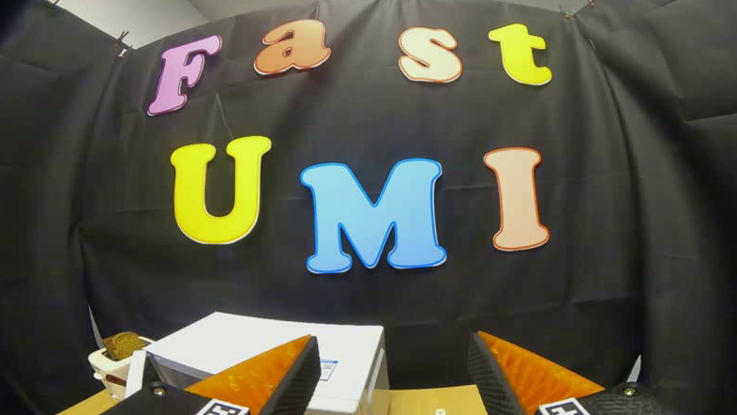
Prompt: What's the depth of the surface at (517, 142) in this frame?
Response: Estimated at 669 millimetres.

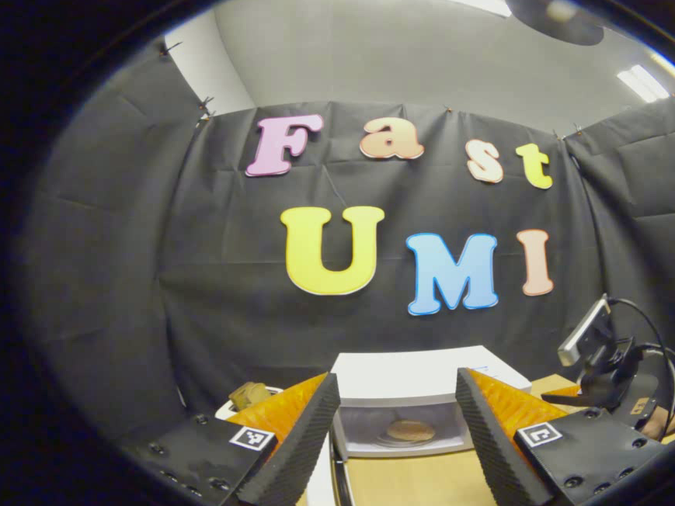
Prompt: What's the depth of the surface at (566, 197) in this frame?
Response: Estimated at 797 millimetres.

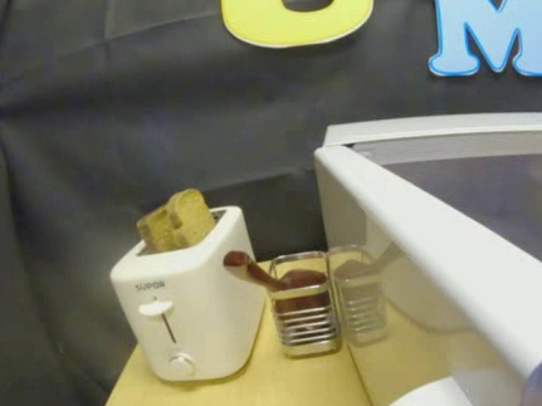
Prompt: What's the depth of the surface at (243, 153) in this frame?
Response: Estimated at 733 millimetres.

